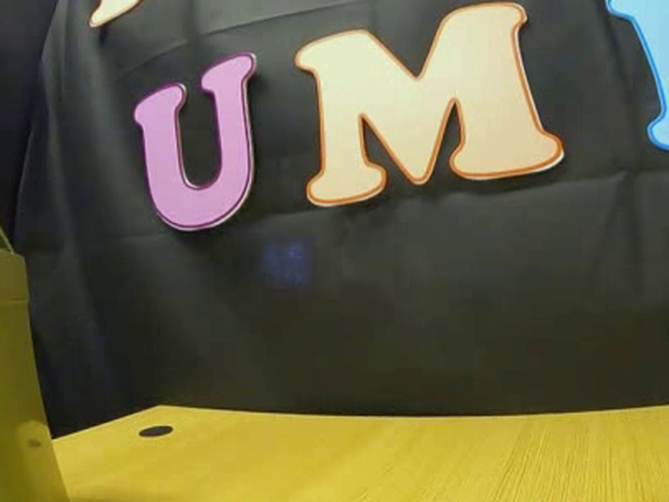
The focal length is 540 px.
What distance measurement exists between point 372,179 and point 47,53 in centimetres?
102.4

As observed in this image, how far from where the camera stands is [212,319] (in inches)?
35.44

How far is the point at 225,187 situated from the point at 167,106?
25.2 centimetres

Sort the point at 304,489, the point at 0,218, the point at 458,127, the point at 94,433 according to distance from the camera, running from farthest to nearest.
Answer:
the point at 0,218
the point at 94,433
the point at 458,127
the point at 304,489

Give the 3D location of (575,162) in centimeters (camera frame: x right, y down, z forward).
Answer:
(30.7, -13.5, 61.5)

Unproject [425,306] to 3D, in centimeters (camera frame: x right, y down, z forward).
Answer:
(12.6, 8.7, 71.6)

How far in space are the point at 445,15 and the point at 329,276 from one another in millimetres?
486

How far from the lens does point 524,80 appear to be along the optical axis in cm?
64.7

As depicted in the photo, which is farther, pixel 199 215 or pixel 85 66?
pixel 85 66

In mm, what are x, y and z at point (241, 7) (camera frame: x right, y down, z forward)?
(-187, -525, 883)

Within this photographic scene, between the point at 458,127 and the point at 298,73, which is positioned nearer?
the point at 458,127

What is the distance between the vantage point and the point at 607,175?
0.596 metres

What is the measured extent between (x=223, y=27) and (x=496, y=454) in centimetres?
92.1

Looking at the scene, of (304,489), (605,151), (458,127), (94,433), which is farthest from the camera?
(94,433)

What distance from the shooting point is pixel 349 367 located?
77.5 centimetres

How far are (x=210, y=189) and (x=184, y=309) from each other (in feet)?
0.827

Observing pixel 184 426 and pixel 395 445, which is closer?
pixel 395 445

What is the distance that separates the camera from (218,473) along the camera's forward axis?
0.562 meters

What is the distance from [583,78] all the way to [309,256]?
0.498 meters

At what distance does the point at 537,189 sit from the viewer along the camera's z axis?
2.100ft

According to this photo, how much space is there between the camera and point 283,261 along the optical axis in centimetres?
82.6

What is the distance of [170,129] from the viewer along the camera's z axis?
0.942 metres

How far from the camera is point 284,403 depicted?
0.837m
